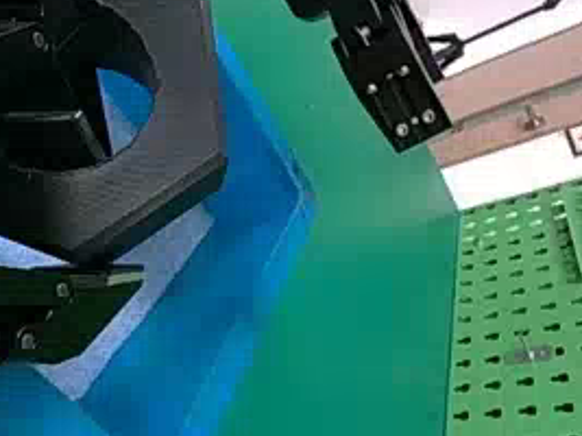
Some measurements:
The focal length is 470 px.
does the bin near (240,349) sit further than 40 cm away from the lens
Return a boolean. false
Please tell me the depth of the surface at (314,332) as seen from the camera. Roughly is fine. 49 cm
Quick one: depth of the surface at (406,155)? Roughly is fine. 92 cm
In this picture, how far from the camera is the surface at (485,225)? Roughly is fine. 104 cm
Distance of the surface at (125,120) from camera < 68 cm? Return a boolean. true
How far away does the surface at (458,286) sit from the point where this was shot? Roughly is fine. 93 cm
